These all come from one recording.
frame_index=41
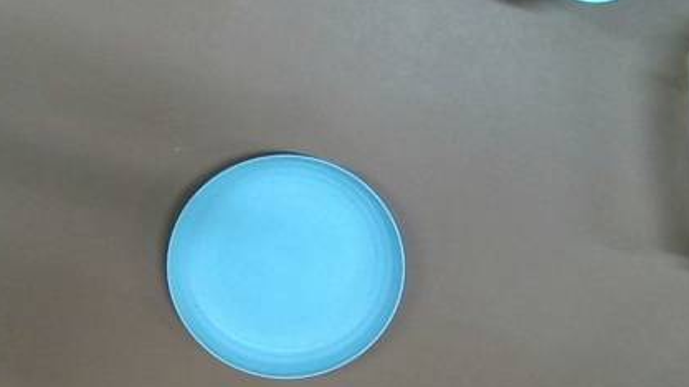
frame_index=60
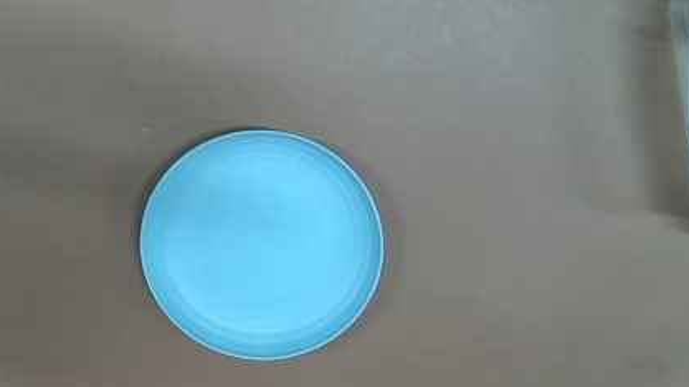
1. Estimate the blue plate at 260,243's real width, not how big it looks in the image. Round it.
20 cm.
